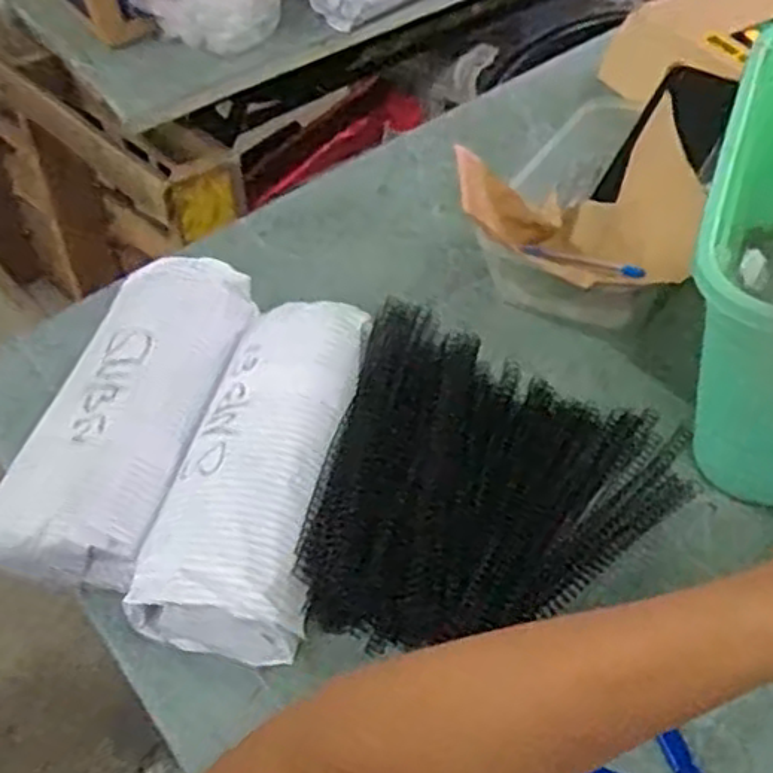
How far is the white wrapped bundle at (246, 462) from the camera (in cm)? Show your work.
Opposite edges: (284, 304), (208, 654)
Real span ≈ 24.7 cm
Apparent span = sqrt((284 - 208)^2 + (654 - 304)^2) = 358 px
Focal length ≈ 900 px
Depth = focal length * real span / apparent span = 900 * 24.7 / 358 = 62.1 cm
